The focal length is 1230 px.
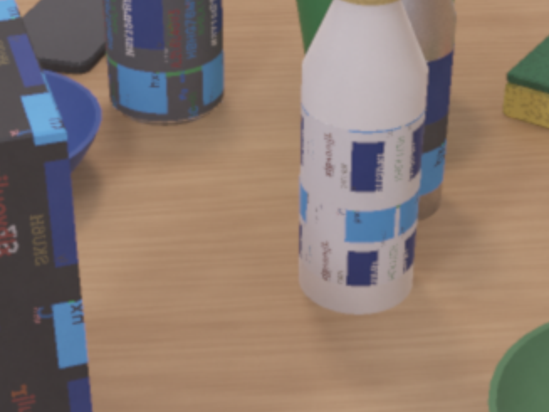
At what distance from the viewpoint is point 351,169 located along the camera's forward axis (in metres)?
0.50

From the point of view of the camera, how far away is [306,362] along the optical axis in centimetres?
51.7

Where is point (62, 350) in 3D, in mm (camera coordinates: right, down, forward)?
(-61, 42, 359)

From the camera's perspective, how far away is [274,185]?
632 millimetres

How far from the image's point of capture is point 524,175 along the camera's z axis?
2.102 ft

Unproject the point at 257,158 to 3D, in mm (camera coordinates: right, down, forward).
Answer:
(-9, -25, 654)

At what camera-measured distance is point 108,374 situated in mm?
511

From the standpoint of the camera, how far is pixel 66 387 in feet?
1.20

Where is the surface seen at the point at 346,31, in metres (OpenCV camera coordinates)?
(0.029, -0.069, 0.482)

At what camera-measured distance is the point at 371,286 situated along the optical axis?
53.7 centimetres

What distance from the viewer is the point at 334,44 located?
1.595 feet

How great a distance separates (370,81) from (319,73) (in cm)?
2.2

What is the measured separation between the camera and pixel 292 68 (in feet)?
2.44
